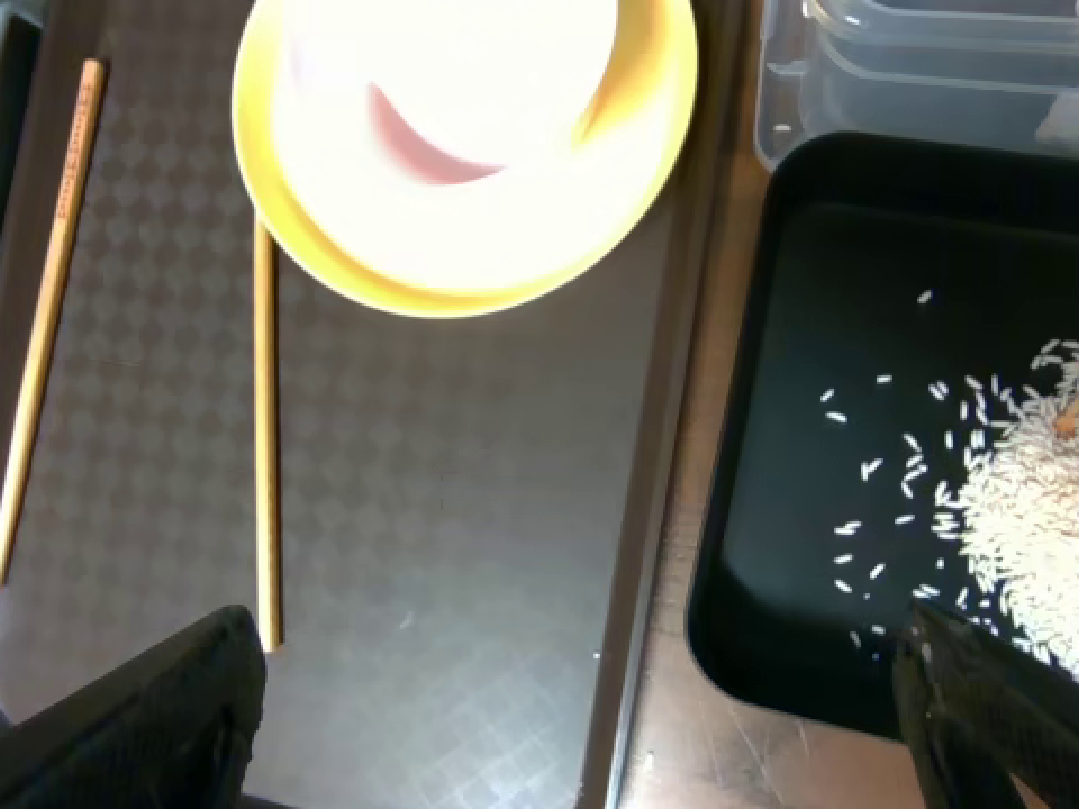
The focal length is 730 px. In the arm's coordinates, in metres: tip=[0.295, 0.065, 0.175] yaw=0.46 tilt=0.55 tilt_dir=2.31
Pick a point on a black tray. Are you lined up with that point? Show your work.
Black tray: at (1044, 239)
Going straight down, the gripper lands at: (647, 541)
Error right in the picture ≈ 0.143 m
Error up in the picture ≈ 0.110 m
Picture right, in the arm's axes = (cos(yaw), sin(yaw)) = (cos(0.46), sin(0.46)) = (0.896, 0.444)
Picture up, in the arm's axes = (-sin(yaw), cos(yaw)) = (-0.444, 0.896)
Move = error right × picture right + error up × picture up = 0.143 × (0.896, 0.444) + 0.110 × (-0.444, 0.896) = (0.079, 0.162) m
Target = tip + move = (0.295, 0.065) + (0.079, 0.162) = (0.374, 0.227) m
Length of the move = √(0.079² + 0.162²) = 0.180 m
Lined up (within 0.02 m)? 0.180 ≥ 0.02, so no
